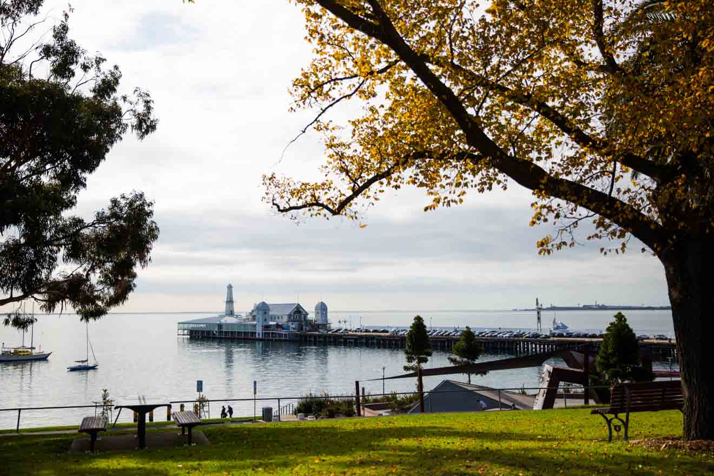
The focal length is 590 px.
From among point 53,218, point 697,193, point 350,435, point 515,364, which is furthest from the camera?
point 515,364

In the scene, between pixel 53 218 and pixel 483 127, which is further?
pixel 53 218

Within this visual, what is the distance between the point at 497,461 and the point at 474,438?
9.11 ft

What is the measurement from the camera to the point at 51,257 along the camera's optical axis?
18.2m

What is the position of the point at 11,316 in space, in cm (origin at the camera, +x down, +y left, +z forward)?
(281, 1231, 2098)

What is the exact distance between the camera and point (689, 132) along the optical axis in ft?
26.2

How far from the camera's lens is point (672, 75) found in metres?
8.49

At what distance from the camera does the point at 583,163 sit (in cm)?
941

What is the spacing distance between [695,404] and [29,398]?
213 ft

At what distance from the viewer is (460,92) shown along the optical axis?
30.2ft

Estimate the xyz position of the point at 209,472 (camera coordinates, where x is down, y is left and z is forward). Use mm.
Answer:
(3117, 1959, 7824)

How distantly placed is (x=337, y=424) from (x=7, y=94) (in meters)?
12.6

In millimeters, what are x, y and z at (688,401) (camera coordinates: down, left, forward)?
(2340, -4753, 8445)

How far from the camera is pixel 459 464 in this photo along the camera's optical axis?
7.33m

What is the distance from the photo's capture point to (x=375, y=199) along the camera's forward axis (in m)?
11.1

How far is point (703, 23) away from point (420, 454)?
24.2 ft

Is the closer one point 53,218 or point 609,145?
point 609,145

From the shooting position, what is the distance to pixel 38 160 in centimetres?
1794

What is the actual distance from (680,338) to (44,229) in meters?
16.5

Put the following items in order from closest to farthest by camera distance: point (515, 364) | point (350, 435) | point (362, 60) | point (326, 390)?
point (362, 60)
point (350, 435)
point (515, 364)
point (326, 390)

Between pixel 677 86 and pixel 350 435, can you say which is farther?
pixel 350 435

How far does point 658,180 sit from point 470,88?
3174mm

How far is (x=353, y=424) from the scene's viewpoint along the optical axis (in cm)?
1404
